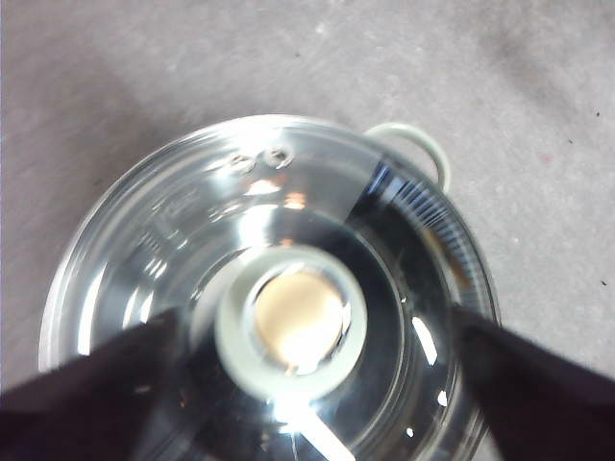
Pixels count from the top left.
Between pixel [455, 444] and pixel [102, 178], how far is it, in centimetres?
34.7
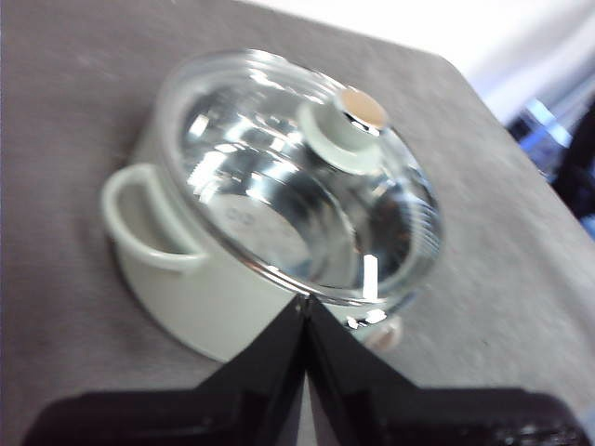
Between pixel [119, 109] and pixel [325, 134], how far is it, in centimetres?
27.7
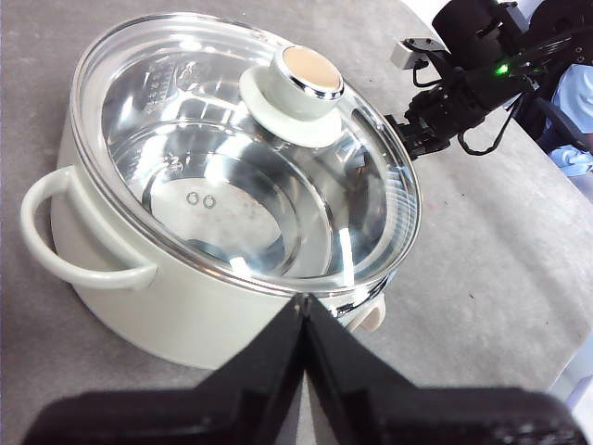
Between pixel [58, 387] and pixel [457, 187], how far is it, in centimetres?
56.1
